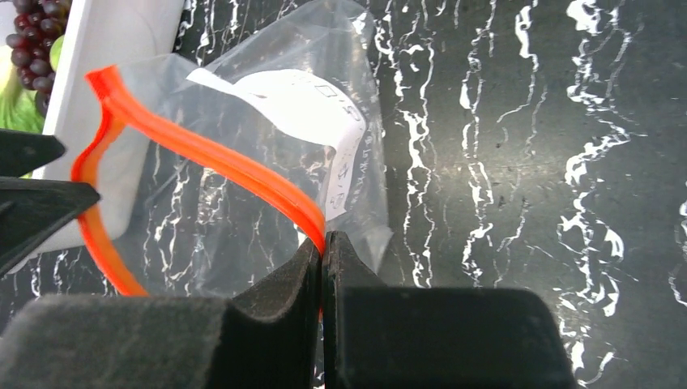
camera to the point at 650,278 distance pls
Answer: 30.8 centimeters
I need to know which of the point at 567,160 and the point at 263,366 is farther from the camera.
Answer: the point at 567,160
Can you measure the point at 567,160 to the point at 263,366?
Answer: 36.2 centimeters
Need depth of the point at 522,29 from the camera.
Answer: 34.8 centimeters
